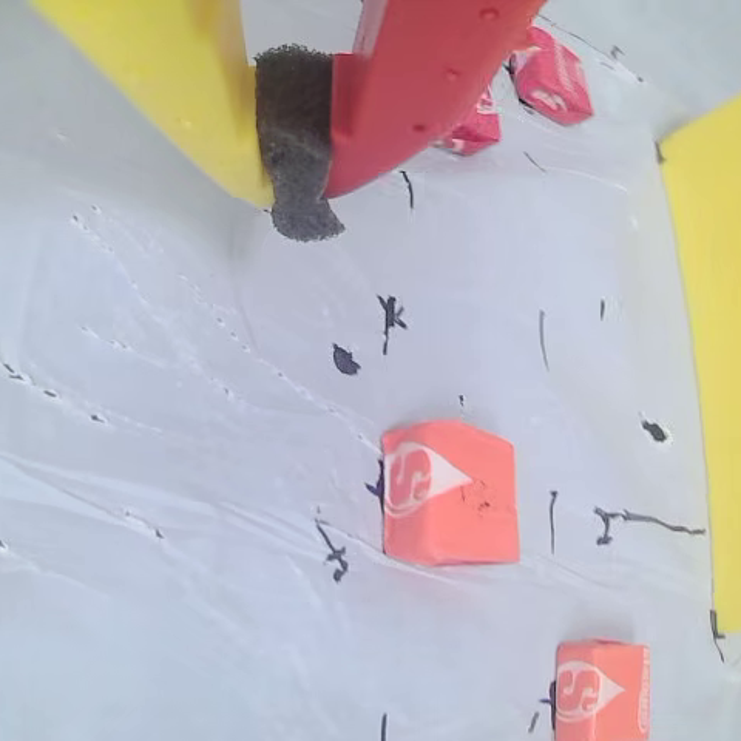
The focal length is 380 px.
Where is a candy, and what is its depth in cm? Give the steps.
Pixel: (448, 491)
Edges: (446, 420), (451, 563)
Size in the image = √((451 − 446)² + (563 − 420)²) = 143 px
True size ≈ 9.7 cm
Distance from the camera = focal length × true size / size in the image = 380 × 9.7 / 143 = 25.8 cm
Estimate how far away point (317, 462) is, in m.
0.280
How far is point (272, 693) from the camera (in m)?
0.240
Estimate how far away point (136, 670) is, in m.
0.218
